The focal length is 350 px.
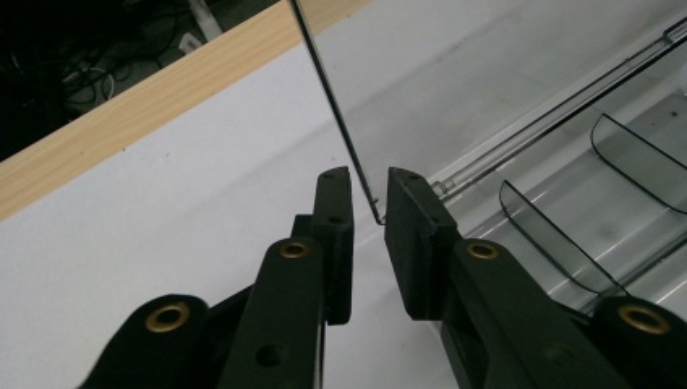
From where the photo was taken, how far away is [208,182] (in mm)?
228

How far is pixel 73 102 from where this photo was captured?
1.384 meters

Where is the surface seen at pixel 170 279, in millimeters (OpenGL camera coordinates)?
(-99, -49, -201)

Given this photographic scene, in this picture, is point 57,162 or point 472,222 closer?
point 472,222

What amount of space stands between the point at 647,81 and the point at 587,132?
0.050m

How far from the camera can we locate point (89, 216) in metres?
0.235

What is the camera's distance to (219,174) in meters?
0.229

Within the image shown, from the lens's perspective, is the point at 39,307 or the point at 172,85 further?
the point at 172,85

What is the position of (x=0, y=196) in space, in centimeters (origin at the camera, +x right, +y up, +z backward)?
(-28.5, -0.2, -29.0)

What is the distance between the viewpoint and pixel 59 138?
1.036 feet

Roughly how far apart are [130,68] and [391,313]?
1638mm

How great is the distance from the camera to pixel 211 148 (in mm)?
241

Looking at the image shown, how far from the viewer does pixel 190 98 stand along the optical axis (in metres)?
0.301

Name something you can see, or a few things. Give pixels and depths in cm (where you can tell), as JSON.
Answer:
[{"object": "compartment box", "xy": [616, 185], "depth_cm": 17.2}, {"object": "lid", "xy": [519, 89]}]

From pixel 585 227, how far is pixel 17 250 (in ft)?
1.121

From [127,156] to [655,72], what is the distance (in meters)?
0.342

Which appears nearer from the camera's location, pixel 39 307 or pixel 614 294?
pixel 614 294

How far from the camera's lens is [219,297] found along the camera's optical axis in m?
0.190
